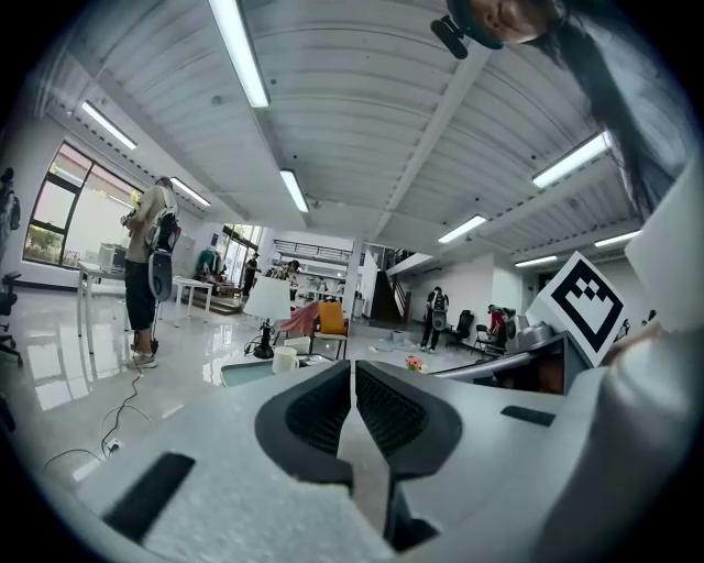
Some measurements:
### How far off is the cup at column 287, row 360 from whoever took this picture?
1.7 feet or so.

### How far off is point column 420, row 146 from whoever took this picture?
5.1 feet or so.

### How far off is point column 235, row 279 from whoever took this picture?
16.6 feet or so.

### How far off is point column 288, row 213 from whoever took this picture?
13.1 feet or so.

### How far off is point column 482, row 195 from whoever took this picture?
6.9 feet or so.

